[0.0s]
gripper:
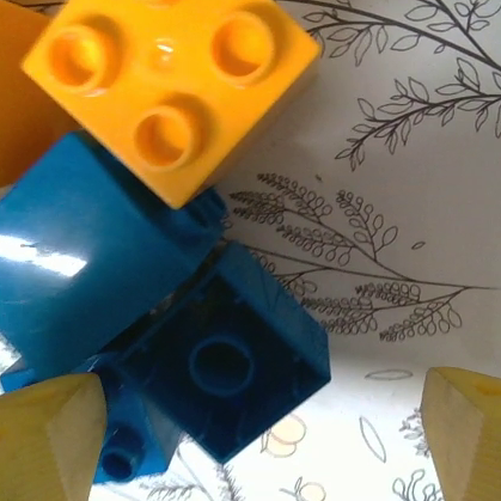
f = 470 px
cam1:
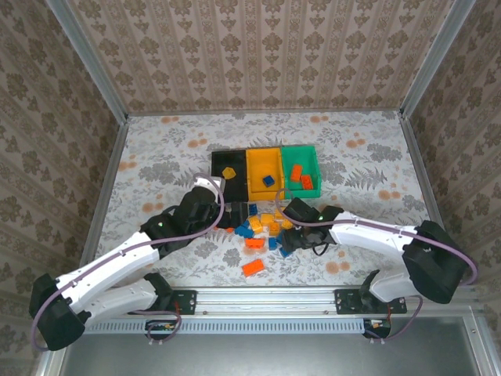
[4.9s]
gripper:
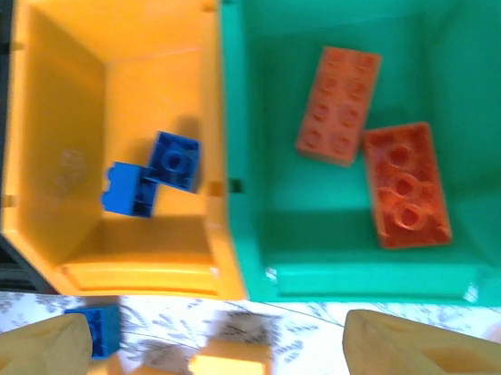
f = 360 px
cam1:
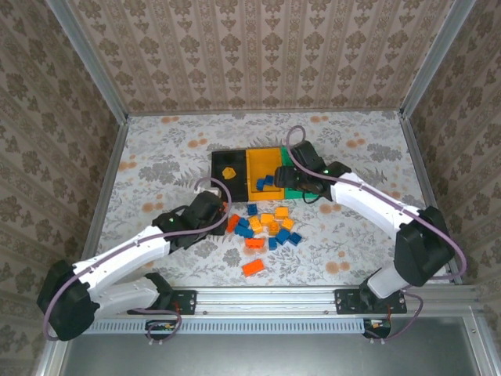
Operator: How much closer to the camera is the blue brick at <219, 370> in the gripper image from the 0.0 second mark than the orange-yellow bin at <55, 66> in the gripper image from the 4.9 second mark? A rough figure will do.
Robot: 5 inches
